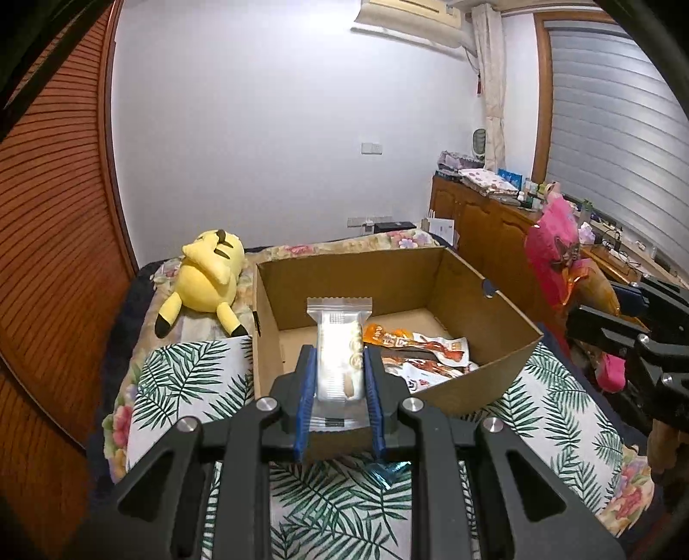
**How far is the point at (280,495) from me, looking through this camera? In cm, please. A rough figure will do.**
Its depth is about 20cm.

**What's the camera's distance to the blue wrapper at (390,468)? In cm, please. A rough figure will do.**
That's 23cm.

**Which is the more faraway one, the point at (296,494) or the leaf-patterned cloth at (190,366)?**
The leaf-patterned cloth at (190,366) sits farther back.

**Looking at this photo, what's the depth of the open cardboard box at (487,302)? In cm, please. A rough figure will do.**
Around 33cm.

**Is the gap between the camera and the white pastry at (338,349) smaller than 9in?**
yep

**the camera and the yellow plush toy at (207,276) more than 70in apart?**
nope

